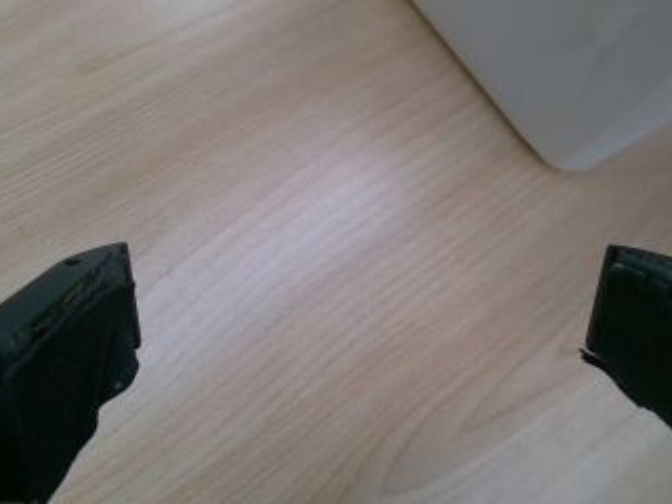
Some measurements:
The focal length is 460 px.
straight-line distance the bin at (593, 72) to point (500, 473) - 14.6 cm
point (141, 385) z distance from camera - 17.2 cm
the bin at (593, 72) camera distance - 15.4 cm
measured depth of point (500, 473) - 17.3 cm
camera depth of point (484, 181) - 20.3 cm
